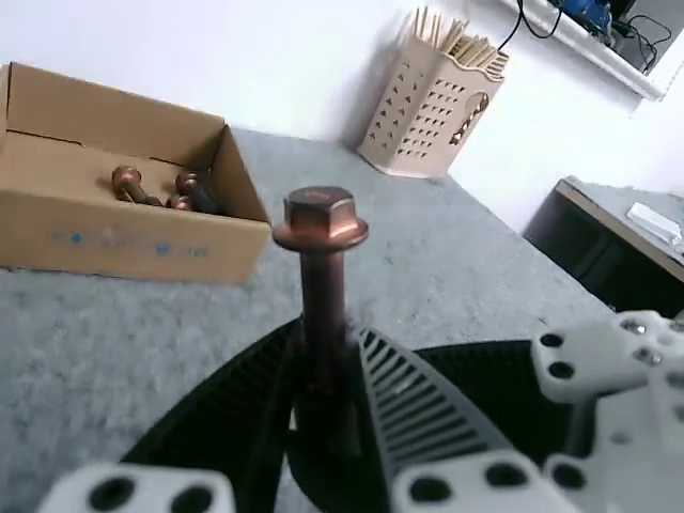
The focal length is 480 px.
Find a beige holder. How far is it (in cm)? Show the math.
Location: (435, 98)
Edge pixels: (401, 176), (454, 61)
Span in pixels = √((454 − 401)² + (176 − 61)²) = 127 px
True span ≈ 14.7 cm
Depth = focal length × true span / span in pixels = 480 × 14.7 / 127 = 55.6 cm
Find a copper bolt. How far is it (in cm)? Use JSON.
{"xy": [322, 227], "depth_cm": 10.0}
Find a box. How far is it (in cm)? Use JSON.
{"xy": [67, 128], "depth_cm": 35.5}
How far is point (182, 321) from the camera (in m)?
0.27
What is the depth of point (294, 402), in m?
0.12
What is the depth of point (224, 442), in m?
0.08
